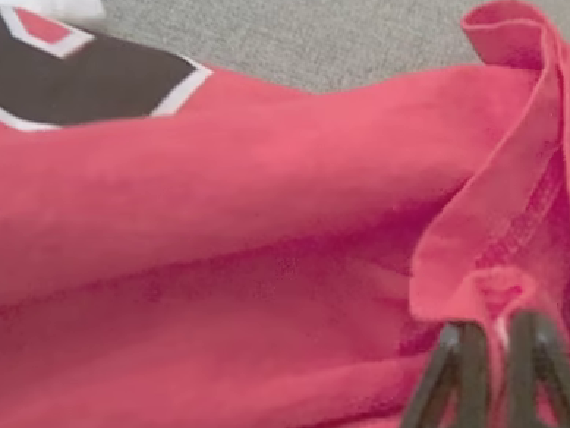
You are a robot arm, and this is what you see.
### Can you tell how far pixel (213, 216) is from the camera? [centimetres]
Around 11.9 centimetres

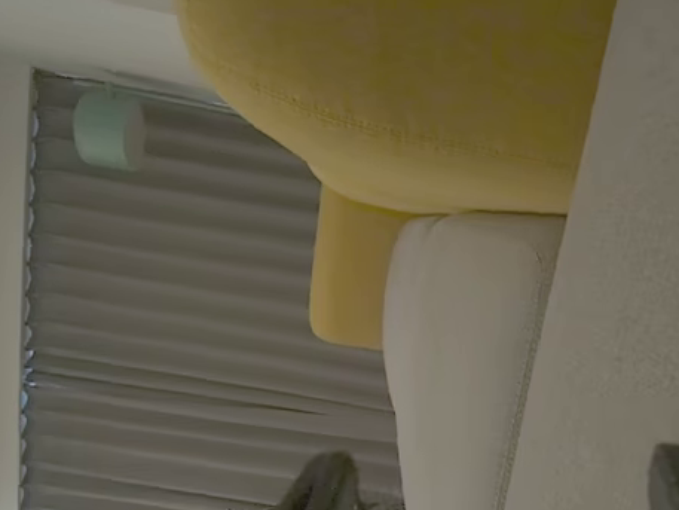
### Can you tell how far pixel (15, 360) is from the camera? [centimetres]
Around 409.2 centimetres

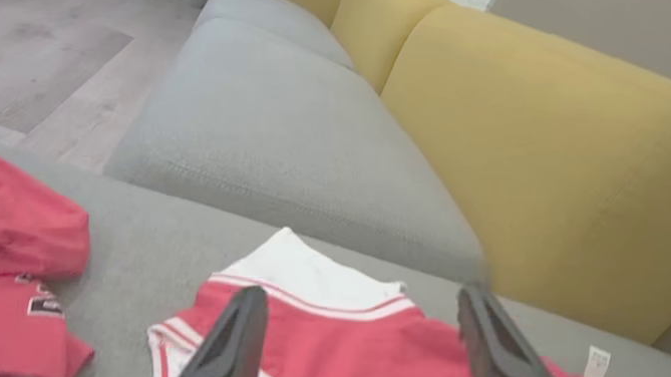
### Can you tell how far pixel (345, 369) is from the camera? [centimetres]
Around 30.8 centimetres

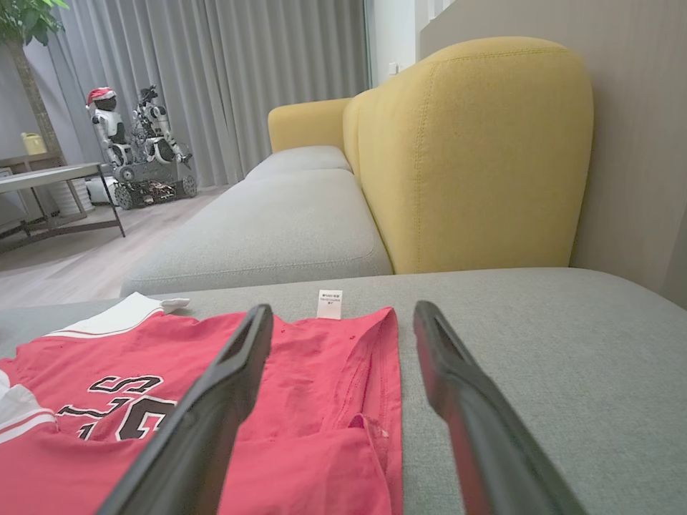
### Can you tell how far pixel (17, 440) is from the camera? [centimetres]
Around 24.4 centimetres

